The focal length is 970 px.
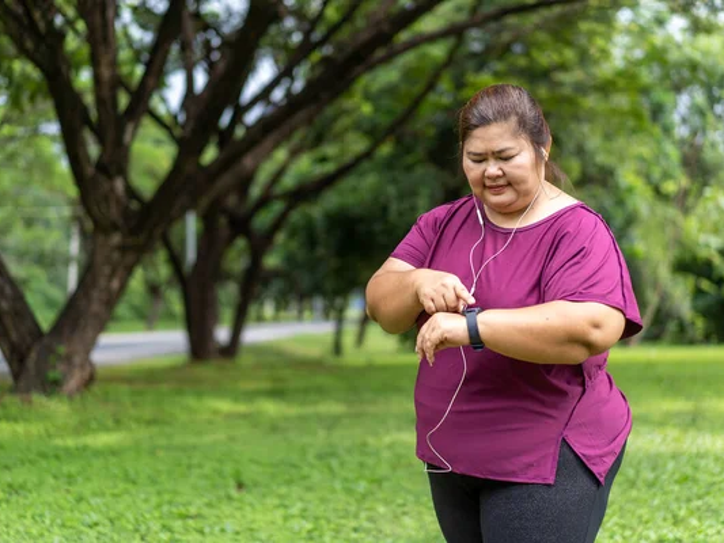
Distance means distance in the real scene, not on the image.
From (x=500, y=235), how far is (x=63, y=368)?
362 inches

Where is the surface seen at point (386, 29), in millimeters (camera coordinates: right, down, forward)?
(261, -2584, 10382)

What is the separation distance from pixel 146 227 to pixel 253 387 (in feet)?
12.5

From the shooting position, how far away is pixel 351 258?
76.3ft

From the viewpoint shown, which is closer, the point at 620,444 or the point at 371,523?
the point at 620,444

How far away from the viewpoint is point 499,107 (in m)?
2.39

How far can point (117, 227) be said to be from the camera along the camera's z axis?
437 inches

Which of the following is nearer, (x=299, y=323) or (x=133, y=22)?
(x=133, y=22)

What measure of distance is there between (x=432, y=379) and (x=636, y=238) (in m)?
23.2

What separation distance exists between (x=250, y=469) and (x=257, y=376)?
854 cm

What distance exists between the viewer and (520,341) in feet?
7.24

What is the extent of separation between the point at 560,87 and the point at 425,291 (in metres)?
16.4

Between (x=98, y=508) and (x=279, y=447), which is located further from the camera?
(x=279, y=447)

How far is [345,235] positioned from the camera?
22.8 meters

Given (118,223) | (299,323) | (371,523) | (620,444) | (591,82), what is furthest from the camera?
(299,323)

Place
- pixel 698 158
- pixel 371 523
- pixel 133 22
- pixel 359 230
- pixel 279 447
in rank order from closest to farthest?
pixel 371 523 < pixel 279 447 < pixel 133 22 < pixel 359 230 < pixel 698 158

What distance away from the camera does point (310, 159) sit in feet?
80.2

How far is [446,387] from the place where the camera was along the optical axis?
2.47 m

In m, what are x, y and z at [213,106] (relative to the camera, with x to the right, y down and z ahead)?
(-1.59, -1.78, 10.50)

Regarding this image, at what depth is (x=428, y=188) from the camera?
19.9 meters

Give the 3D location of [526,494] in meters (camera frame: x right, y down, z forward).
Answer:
(0.40, 0.55, 2.39)

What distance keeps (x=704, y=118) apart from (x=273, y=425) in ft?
71.4

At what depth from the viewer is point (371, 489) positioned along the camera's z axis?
275 inches
